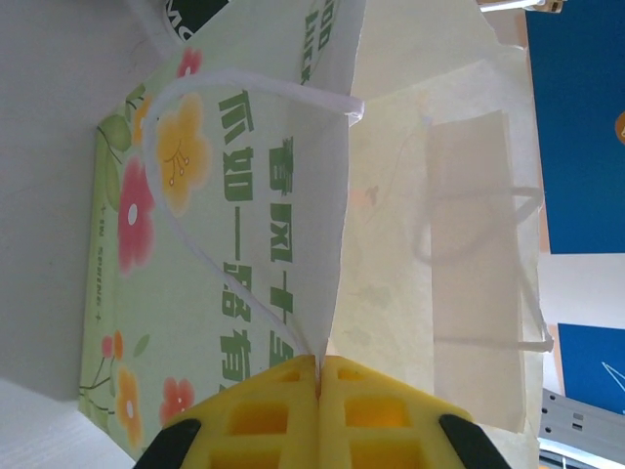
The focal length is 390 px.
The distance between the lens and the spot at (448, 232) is thirty-one centimetres.
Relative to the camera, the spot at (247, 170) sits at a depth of thirteen centimetres.
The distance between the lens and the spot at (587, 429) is thirty-eight centimetres.
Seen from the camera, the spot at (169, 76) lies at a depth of nineteen centimetres.
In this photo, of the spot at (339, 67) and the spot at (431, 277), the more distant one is the spot at (431, 277).
